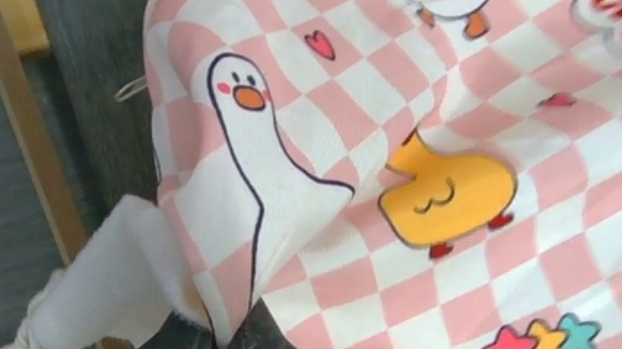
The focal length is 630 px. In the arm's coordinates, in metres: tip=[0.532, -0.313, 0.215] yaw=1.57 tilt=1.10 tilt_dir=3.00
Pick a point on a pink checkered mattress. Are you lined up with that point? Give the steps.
Pink checkered mattress: pixel (500, 66)
Spot straight below the gripper: (220, 298)
Error right in the image ≈ 0.091 m
Error up in the image ≈ 0.074 m
Image right, in the arm's axes = (cos(yaw), sin(yaw)) = (cos(1.57), sin(1.57)) = (0.001, 1.000)
Image up, in the arm's axes = (-sin(yaw), cos(yaw)) = (-1.000, 0.001)
Move = error right × image right + error up × image up = 0.091 × (0.001, 1.000) + 0.074 × (-1.000, 0.001) = (-0.074, 0.091) m
New position = tip + move = (0.532, -0.313) + (-0.074, 0.091) = (0.458, -0.222) m
Distance to move = √((-0.074)² + 0.091²) = 0.117 m
Lined up (within 0.02 m)? 0.117 ≥ 0.02, so no
